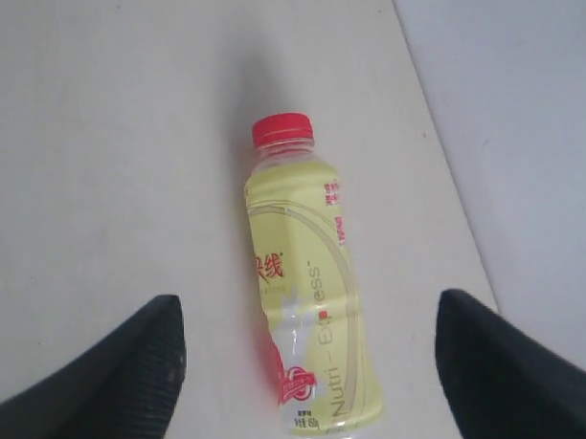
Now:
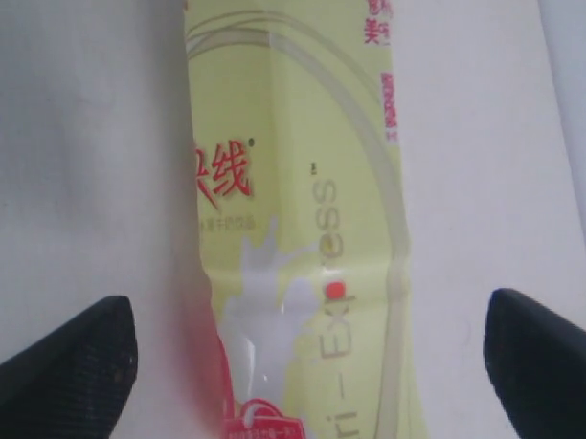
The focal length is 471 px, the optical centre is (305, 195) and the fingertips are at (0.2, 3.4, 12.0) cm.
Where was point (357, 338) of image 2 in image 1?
[334, 334]
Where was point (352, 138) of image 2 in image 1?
[324, 247]
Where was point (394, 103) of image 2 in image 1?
[342, 229]
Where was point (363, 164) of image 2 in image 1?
[330, 258]
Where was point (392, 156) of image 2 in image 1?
[343, 252]
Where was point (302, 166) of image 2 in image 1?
[303, 263]
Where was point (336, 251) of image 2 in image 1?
[321, 297]
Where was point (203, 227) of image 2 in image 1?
[262, 292]
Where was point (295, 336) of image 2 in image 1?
[307, 336]
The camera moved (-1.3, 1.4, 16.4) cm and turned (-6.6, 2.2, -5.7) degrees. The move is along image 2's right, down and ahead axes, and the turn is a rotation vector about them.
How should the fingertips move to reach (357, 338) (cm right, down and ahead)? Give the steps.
Same point in image 1: (334, 334)
Lens distortion: small
Corrected for the turn = (334, 334) rotated by (6.6, -2.2, 5.7) degrees = (304, 278)
Shift in y = 278 - 338 = -60 px
Pixels from centre = 278 - 195 = 83 px
Depth = (focal length × move down - pixels from centre × move ahead) / shift = (471 × 1.4 - 83 × 16.4) / (-60) = (659.4 - 1361.2) / (-60) = -701.8 / (-60) = 11.7 cm
Right of the camera = (x - centre x) × depth / focal length = (357 - 305) × 11.7 / 471 = 1.3 cm
Down from the camera = (y - centre y) × depth / focal length = (338 - 195) × 11.7 / 471 = 3.6 cm
From the fingertips = (right, down, depth) - fingertips = (1.3, 3.6, 11.7) - (0.2, 3.4, 12.0) = (1.1, 0.2, -0.3) cm
Between the fingers? yes
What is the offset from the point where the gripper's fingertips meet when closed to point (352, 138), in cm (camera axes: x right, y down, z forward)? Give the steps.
Same point in image 1: (324, 247)
Lens distortion: small
Corrected for the turn = (324, 247) rotated by (6.6, -2.2, 5.7) degrees = (303, 193)
Shift in y = 193 - 138 = 55 px
Pixels from centre = 193 - 195 = -2 px
Depth = (focal length × move down - pixels from centre × move ahead) / shift = (471 × 1.4 - (-2) × 16.4) / 55 = (659.4 - (-32.8)) / 55 = 692.2 / 55 = 12.6 cm
Right of the camera = (x - centre x) × depth / focal length = (352 - 305) × 12.6 / 471 = 1.3 cm
Down from the camera = (y - centre y) × depth / focal length = (138 - 195) × 12.6 / 471 = -1.5 cm
From the fingertips = (right, down, depth) - fingertips = (1.3, -1.5, 12.6) - (0.2, 3.4, 12.0) = (1.1, -4.9, 0.6) cm
Between the fingers? no
